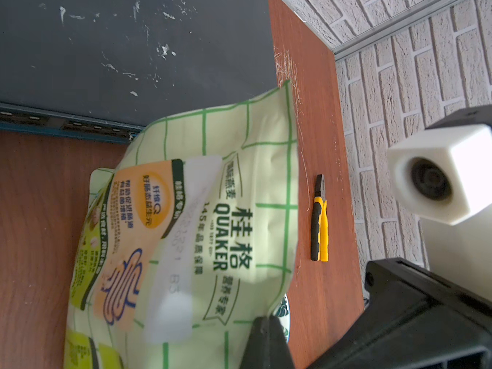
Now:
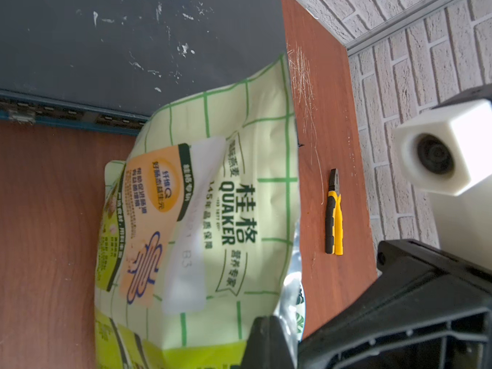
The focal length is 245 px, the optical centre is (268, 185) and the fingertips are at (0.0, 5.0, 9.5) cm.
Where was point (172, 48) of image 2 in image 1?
[150, 49]
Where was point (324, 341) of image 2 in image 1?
out of view
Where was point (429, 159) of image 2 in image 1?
[423, 183]
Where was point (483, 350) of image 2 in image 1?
out of view
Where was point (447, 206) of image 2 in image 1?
[441, 232]
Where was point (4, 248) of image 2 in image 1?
out of view
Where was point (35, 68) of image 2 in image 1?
out of view
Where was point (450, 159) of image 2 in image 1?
[447, 186]
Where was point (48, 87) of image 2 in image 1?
[4, 89]
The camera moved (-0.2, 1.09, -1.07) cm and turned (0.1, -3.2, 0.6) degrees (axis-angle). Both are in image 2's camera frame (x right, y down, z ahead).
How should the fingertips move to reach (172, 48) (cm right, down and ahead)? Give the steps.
Same point in image 1: (150, 49)
Lens distortion: small
With the camera's turn undone = (150, 49) rotated by (-0.1, 3.2, -0.6) degrees = (165, 54)
Parallax in x = 165 - 172 = -7 px, too small to triangulate
Depth: about 24.9 cm
Right of the camera: about -9.8 cm
Down from the camera: about -13.1 cm
From the fingertips = (right, down, depth) - fingertips = (-9.8, -13.1, 24.9) - (0.0, 5.0, 9.5) = (-9.8, -18.1, 15.4) cm
If I closed now, would that point be between the fingertips? no
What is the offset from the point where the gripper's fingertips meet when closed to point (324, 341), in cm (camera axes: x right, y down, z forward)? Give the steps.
Same point in image 1: out of view, so can't triangulate
Depth: about 10.8 cm
Right of the camera: about 2.5 cm
Down from the camera: about 6.4 cm
From the fingertips = (right, down, depth) - fingertips = (2.5, 6.4, 10.8) - (0.0, 5.0, 9.5) = (2.5, 1.4, 1.3) cm
If I closed now, would that point be between the fingertips? no
